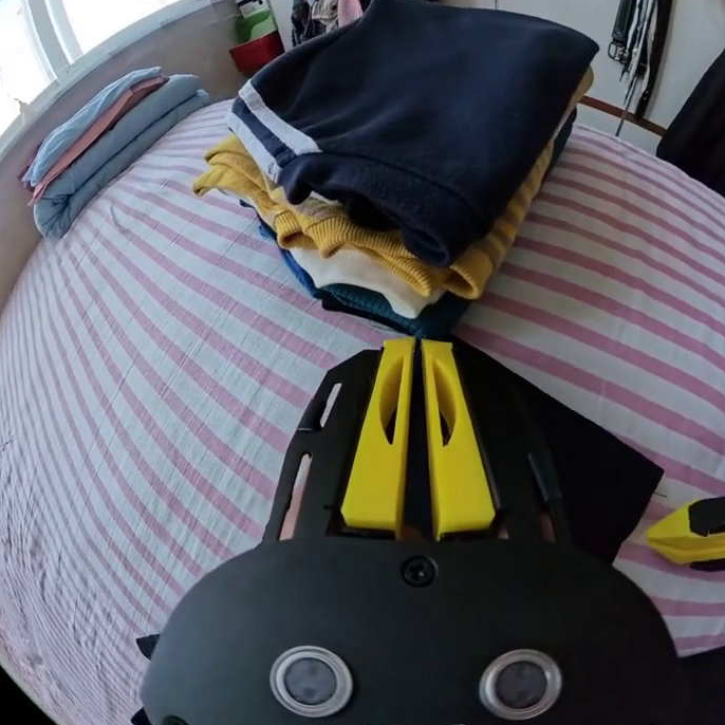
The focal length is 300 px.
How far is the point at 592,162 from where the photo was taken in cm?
23.1

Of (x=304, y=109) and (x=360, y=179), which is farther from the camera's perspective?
(x=304, y=109)

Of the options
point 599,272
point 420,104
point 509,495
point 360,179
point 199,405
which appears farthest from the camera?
point 199,405

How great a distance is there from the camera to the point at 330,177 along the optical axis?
0.424 feet

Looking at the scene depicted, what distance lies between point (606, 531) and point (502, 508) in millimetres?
165

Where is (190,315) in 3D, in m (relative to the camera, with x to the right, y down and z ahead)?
(-0.184, -0.046, 0.290)

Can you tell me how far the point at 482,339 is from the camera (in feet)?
0.689

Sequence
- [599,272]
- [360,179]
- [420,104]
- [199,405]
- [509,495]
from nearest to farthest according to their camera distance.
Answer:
1. [509,495]
2. [360,179]
3. [420,104]
4. [599,272]
5. [199,405]

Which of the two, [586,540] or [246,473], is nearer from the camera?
[586,540]

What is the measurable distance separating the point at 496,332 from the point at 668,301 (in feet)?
0.574

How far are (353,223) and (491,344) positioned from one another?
0.131 m

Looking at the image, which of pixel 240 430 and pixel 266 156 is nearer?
pixel 266 156

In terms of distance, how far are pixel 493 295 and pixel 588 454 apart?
0.141m

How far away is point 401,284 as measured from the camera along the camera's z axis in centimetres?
16.7

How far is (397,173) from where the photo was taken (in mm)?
120

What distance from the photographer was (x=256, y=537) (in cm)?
20.1

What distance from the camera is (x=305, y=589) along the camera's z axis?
4.8 cm

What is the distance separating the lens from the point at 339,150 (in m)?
0.129

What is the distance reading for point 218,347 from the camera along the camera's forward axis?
0.874ft

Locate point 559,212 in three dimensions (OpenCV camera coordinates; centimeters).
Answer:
(18.9, -14.6, 22.5)

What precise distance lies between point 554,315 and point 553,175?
0.597ft

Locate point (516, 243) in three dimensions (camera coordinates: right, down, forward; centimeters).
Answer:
(13.5, -10.6, 22.8)

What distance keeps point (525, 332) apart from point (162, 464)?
1.095 ft
